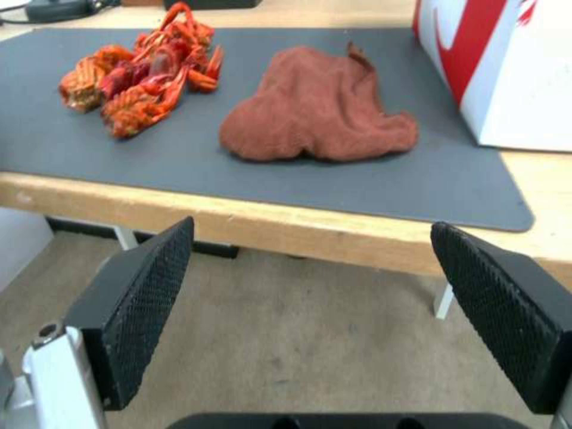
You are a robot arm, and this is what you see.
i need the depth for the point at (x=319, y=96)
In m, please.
Roughly 0.263 m.
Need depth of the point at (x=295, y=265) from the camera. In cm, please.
Approximately 123.9 cm.
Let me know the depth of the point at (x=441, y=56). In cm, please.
Its depth is about 30.5 cm.
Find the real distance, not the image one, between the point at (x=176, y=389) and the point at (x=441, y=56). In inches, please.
Close to 38.8 in.
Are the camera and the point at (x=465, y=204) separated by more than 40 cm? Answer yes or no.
no
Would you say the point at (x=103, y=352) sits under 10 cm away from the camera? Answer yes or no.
yes
